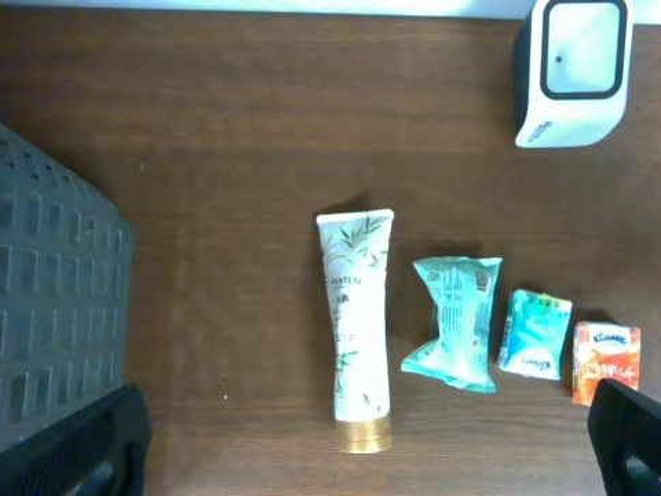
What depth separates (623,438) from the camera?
3.11 inches

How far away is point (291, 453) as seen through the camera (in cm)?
42.2

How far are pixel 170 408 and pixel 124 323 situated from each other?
0.092 metres

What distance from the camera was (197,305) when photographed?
0.446 metres

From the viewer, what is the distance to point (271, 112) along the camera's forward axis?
0.466 metres

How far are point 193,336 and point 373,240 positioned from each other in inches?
7.76

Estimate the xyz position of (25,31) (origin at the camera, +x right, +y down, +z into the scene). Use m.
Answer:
(-0.317, -0.227, 0.497)

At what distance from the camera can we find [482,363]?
37.8 cm

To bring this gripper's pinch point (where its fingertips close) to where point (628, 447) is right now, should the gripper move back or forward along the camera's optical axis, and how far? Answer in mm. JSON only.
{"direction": "back", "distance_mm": 18}

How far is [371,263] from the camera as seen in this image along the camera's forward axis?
1.309 feet

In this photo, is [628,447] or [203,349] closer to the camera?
[628,447]

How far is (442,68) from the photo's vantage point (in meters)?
0.458

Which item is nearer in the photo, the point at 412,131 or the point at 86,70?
the point at 412,131

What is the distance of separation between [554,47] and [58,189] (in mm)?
408

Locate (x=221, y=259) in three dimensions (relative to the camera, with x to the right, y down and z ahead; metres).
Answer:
(-0.106, 0.011, 0.450)

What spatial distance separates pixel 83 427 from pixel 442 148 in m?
0.422

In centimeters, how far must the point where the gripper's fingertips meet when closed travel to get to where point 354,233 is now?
32.2

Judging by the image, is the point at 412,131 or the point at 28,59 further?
the point at 28,59

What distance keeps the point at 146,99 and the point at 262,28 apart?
0.141 m

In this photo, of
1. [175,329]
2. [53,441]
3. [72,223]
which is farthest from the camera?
[175,329]

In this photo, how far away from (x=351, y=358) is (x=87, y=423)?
1.038 feet

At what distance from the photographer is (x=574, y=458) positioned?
39.9 cm

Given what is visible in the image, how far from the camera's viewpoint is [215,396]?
1.423 ft

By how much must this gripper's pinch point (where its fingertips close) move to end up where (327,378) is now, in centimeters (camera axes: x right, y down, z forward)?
(-1.1, 9.0, 33.3)

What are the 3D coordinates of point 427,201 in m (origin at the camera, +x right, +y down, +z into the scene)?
(0.098, -0.046, 0.442)

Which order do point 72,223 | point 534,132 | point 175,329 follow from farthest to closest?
point 175,329
point 534,132
point 72,223

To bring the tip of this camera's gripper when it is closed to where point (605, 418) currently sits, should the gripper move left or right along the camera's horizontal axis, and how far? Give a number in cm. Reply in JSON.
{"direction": "right", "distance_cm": 4.7}
